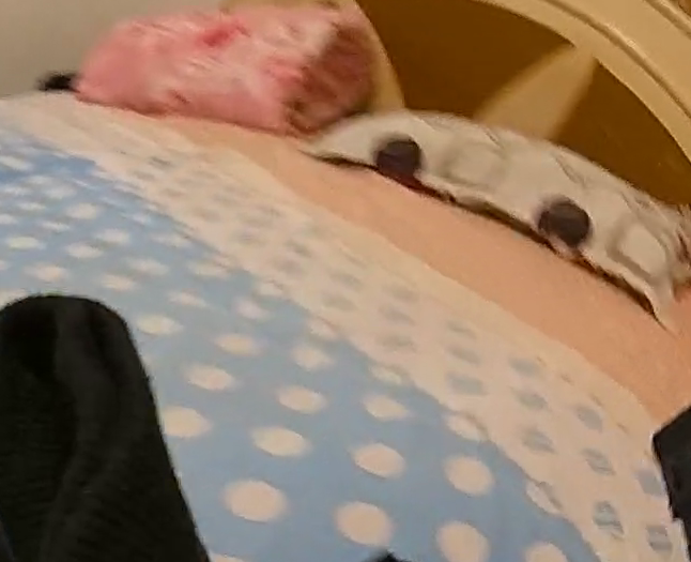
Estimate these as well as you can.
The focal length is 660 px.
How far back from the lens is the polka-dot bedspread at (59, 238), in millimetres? Roughly 576 millimetres from the viewpoint.
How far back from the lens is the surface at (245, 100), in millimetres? Roughly 1186 millimetres from the viewpoint.
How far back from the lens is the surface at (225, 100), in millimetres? Roughly 1197 millimetres from the viewpoint.
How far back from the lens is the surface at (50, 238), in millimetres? Roughly 572 millimetres from the viewpoint.
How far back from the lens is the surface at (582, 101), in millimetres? Roughly 1169 millimetres from the viewpoint.
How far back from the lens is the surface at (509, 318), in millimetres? Roughly 646 millimetres from the viewpoint.
